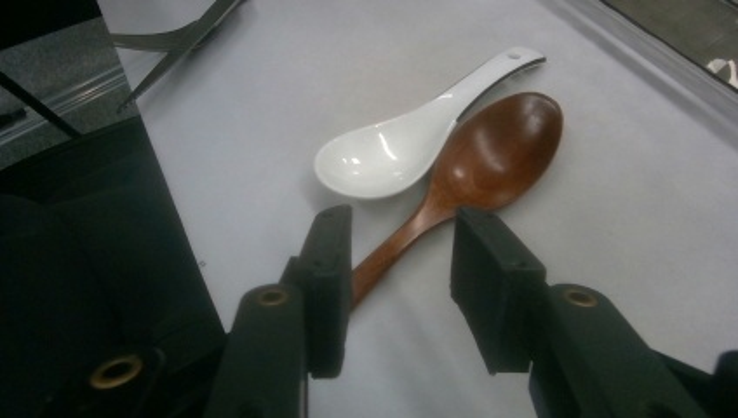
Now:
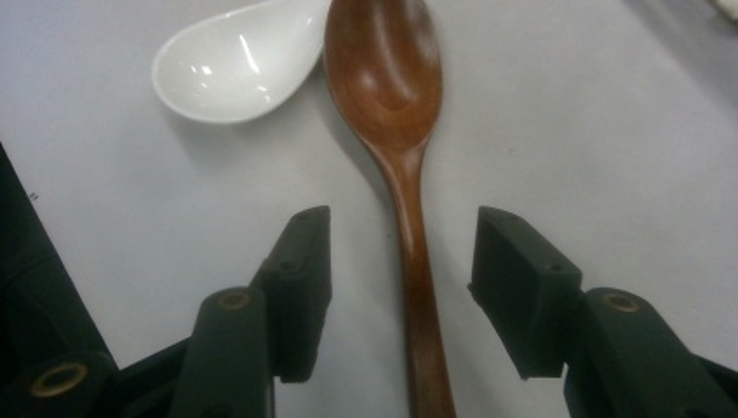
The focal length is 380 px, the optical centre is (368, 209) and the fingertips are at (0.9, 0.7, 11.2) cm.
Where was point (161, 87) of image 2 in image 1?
[320, 171]
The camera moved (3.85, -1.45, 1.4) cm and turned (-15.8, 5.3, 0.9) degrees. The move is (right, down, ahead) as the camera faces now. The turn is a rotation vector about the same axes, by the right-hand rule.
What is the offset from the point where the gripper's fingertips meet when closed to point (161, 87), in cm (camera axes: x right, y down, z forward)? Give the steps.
In image 1: (320, 171)
Lens distortion: small
Corrected for the turn = (320, 171) rotated by (15.8, -5.3, -0.9) degrees = (277, 59)
Shift in x = 277 − 161 = 116 px
Pixels from centre = 277 − 368 = -91 px
Depth = (focal length × move right − pixels from centre × move ahead) ÷ shift = (380 × 3.85 − (-91) × 1.4) ÷ 116 = (1463 − (-127.4)) ÷ 116 = 1590.4 ÷ 116 = 13.7 cm
Right of the camera = (x − centre x) × depth ÷ focal length = (161 − 368) × 13.7 ÷ 380 = -7.5 cm
Down from the camera = (y − centre y) × depth ÷ focal length = (87 − 209) × 13.7 ÷ 380 = -4.4 cm
Offset = (right, down, depth) − fingertips = (-7.5, -4.4, 13.7) − (0.9, 0.7, 11.2) = (-8.4, -5.1, 2.5) cm
If I closed now, would that point be between the fingertips? no
